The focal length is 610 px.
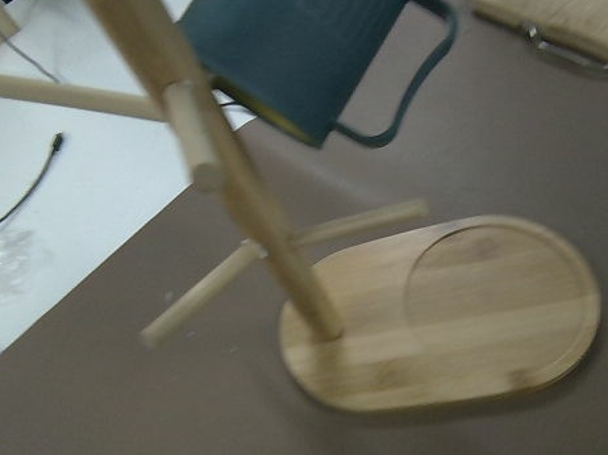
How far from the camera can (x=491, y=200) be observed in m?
0.463

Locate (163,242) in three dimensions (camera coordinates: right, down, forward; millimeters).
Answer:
(-118, 13, 529)

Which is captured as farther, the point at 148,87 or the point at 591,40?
the point at 591,40

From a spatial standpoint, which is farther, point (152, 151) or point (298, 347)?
point (152, 151)

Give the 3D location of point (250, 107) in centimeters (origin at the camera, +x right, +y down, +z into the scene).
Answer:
(-2.4, -5.5, 28.4)

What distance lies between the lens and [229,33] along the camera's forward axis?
0.256 metres

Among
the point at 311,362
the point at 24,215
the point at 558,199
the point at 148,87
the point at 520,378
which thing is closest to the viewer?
the point at 148,87

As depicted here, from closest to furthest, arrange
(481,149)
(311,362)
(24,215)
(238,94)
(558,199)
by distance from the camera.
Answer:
(238,94) → (311,362) → (558,199) → (481,149) → (24,215)

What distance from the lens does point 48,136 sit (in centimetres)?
82.0

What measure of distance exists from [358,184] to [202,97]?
0.273m

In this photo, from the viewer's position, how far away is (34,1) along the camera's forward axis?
3.410ft

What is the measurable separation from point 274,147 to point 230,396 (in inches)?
9.05

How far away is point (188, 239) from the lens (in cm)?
52.3

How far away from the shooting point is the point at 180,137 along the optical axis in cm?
19.8

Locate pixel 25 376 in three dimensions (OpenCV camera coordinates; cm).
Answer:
(-21.7, 11.7, 49.0)

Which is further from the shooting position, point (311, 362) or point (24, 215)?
point (24, 215)

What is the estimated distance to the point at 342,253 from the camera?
46.2 cm

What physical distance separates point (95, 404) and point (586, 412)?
0.340 meters

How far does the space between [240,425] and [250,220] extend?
180 mm

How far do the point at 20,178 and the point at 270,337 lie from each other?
48.8 centimetres

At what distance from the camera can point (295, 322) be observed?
1.439 feet

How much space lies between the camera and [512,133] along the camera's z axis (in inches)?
19.43

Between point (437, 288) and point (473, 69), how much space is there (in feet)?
0.752
